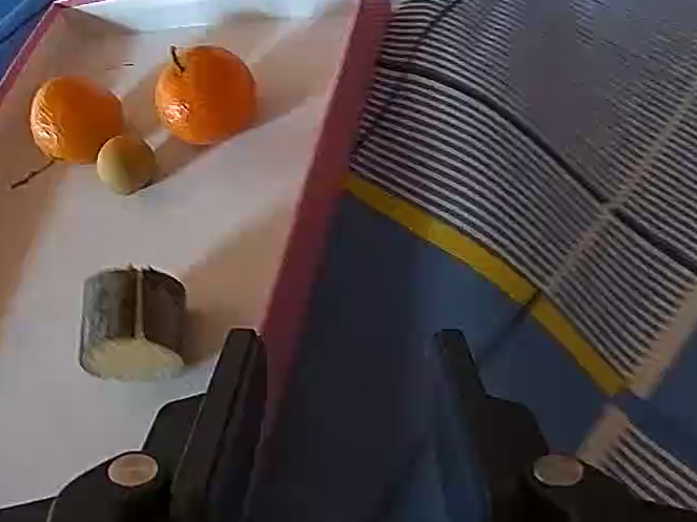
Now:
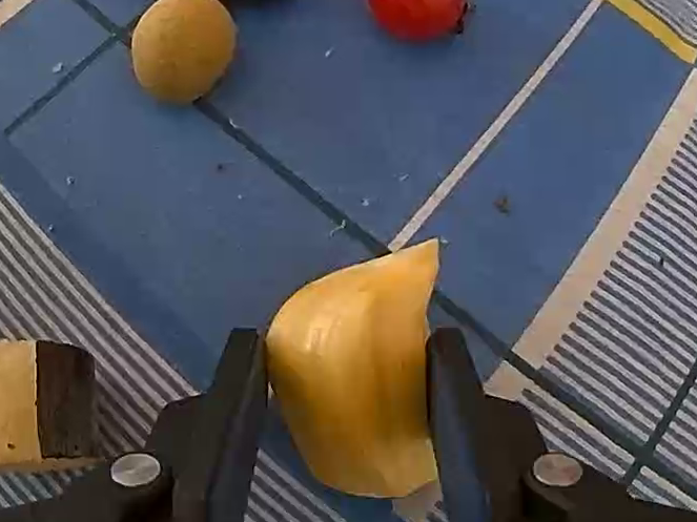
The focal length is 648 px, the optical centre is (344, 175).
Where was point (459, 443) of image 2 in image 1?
on the gripper
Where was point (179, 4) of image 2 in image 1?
out of view
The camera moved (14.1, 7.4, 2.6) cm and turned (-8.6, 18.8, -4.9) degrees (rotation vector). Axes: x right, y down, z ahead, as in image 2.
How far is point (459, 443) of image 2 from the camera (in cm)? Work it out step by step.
Match in image 1: it moves with the camera, so can't triangulate
Depth ≈ 8.5 cm
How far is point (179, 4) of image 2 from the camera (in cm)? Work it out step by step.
Match in image 1: out of view, so can't triangulate
Depth ≈ 15.1 cm
